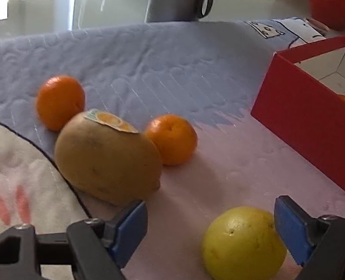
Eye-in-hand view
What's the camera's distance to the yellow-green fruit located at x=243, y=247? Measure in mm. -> It's roughly 149 mm from the lens.
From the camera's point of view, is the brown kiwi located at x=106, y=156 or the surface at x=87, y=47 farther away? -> The surface at x=87, y=47, by depth.
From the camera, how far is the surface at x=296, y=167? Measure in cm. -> It's 25.1 cm away.
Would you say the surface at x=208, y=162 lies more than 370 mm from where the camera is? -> No
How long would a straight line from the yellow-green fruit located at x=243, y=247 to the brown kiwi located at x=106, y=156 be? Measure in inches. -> ~3.4 in
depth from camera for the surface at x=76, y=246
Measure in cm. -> 8.4 cm, roughly.
